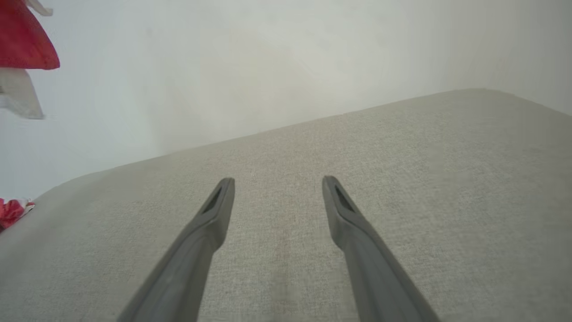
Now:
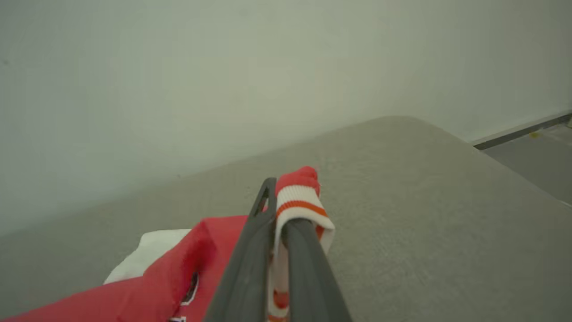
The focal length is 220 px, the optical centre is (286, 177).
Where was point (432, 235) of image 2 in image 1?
[499, 151]
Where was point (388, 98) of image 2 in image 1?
[457, 76]
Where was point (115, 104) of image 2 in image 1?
[215, 69]
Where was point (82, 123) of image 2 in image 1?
[188, 83]
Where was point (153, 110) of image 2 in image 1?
[243, 76]
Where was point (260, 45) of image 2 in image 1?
[340, 20]
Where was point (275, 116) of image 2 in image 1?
[343, 87]
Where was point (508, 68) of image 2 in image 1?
out of view
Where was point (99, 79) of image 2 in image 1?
[207, 47]
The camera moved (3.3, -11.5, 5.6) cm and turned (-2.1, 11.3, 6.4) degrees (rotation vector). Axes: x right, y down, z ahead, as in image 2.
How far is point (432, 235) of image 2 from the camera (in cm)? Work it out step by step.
In image 1: (499, 151)
Lens distortion: too large to triangulate
Estimated depth ≈ 20.8 cm
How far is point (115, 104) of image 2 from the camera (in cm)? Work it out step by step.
In image 1: (215, 69)
Lens distortion: small
Without the rotation = (215, 69) rotated by (2.1, -11.3, -6.4) degrees = (147, 60)
Shift in y = 60 − 104 = -44 px
Pixels from centre = 60 − 177 = -117 px
Depth = (focal length × move down − pixels from centre × move ahead) / shift = (220 × (-11.5) − (-117) × 5.6) / (-44) = (-2530 − (-655.2)) / (-44) = -1874.8 / (-44) = 42.6 cm
